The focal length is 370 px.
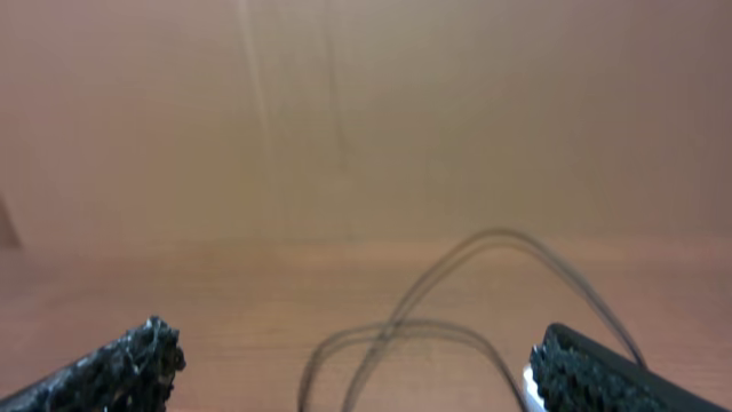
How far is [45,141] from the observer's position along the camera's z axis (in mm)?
763

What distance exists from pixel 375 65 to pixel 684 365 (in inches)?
20.24

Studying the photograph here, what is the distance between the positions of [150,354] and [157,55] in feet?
2.348

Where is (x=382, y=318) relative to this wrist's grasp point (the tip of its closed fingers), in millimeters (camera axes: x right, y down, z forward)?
(24, 103, 351)

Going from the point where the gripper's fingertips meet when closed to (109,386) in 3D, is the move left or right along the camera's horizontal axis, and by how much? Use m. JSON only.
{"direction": "left", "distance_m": 0.047}

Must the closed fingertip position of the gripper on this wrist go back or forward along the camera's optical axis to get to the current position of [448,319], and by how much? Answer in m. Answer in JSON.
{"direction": "forward", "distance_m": 0.335}

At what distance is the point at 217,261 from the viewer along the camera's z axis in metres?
0.655

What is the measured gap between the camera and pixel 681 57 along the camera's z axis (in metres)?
0.491

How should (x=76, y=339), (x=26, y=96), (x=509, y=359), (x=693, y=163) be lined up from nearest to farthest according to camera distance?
(x=509, y=359) → (x=76, y=339) → (x=693, y=163) → (x=26, y=96)

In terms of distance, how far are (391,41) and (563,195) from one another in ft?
1.173

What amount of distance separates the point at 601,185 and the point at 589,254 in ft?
0.371

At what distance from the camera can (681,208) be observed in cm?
55.1

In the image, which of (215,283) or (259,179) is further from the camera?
(259,179)

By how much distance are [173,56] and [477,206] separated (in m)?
0.585

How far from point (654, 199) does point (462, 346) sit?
406mm

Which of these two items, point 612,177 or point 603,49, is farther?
point 612,177

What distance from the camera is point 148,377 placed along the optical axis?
8.0cm

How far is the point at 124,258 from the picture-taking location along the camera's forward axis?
72.3 cm

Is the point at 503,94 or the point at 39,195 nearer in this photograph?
the point at 503,94

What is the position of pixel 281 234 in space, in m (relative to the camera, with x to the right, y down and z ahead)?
(-0.154, 0.057, 0.709)

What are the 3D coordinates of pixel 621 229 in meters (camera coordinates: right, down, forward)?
(0.407, 0.040, 0.578)

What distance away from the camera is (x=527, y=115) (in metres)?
0.554

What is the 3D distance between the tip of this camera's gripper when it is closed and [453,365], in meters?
0.308

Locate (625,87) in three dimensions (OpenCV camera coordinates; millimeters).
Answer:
(369, -164, 516)

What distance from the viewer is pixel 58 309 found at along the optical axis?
1.831 feet

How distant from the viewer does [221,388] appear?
1.216 feet

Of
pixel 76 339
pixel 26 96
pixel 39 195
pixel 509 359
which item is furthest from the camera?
pixel 39 195
